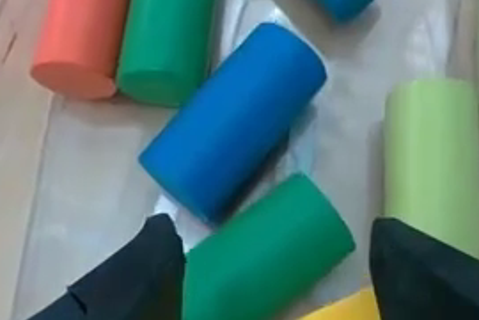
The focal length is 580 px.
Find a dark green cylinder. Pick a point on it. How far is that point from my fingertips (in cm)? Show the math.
Where the fingertips would meet: at (277, 248), depth ≈ 11.0 cm
Dark green cylinder: at (261, 265), depth ≈ 16.7 cm
Ahead = object depth − fingertip depth = 16.7 − 11.0 = 5.7 cm
Right of the fingertips ≈ 0.1 cm
Down from the fingertips ≈ 1.5 cm
Total distance = √(ahead² + right² + down²) = √(5.7² + 0.1² + 1.5²) = 5.9 cm
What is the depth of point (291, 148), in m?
0.208
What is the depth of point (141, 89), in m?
0.195
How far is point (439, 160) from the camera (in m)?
0.172
